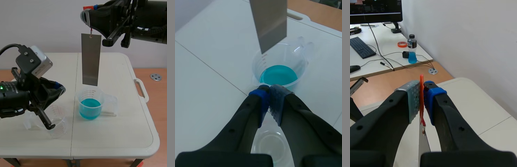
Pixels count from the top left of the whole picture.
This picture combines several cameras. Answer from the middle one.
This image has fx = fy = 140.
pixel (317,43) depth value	13.4 inches
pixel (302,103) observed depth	3.7 inches
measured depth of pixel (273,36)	6.6 inches
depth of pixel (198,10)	23.5 inches
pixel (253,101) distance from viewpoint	3.9 inches
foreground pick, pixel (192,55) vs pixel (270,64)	pixel (270,64)
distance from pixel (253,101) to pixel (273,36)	3.9 inches
